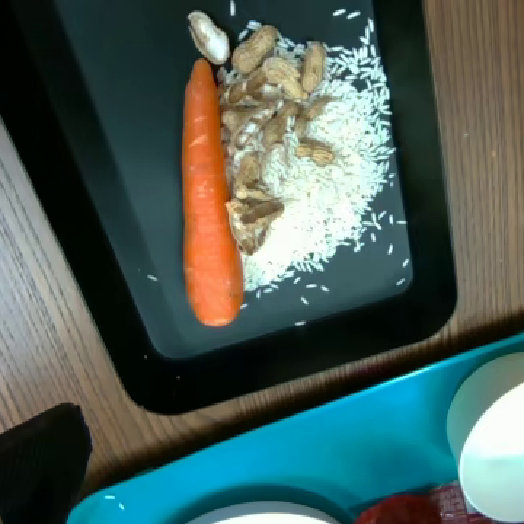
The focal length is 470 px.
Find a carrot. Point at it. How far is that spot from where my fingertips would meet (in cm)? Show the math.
Where the fingertips would meet: pixel (309, 430), depth ≈ 9.5 cm
Carrot: pixel (211, 252), depth ≈ 24.3 cm
Ahead = object depth − fingertip depth = 24.3 − 9.5 = 14.8 cm
Right of the fingertips ≈ -5.1 cm
Down from the fingertips ≈ -3.9 cm
Distance = √(ahead² + right² + down²) = √(14.8² + (-5.1)² + (-3.9)²) = 16.1 cm
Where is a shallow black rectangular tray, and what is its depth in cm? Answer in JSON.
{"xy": [95, 130], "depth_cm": 23.7}
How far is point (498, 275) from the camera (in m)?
0.317
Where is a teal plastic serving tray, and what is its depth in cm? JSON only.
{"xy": [352, 451], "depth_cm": 34.0}
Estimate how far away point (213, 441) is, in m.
0.317
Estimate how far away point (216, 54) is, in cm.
22.8
